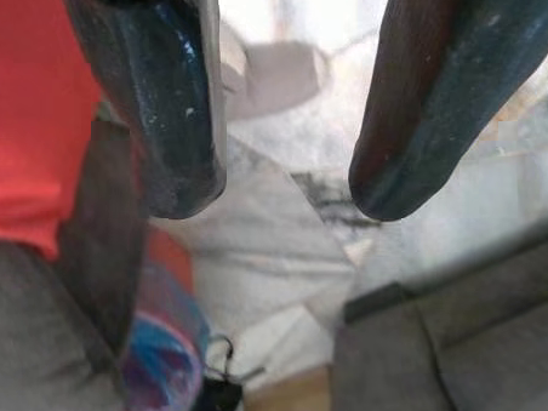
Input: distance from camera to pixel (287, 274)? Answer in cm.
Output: 99.5 centimetres
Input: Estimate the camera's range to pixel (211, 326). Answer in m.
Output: 1.068 metres
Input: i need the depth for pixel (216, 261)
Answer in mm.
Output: 971 millimetres
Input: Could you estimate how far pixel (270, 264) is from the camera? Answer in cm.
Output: 97.9 centimetres
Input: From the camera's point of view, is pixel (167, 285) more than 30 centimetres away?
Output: yes
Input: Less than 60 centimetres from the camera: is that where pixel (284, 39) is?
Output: no
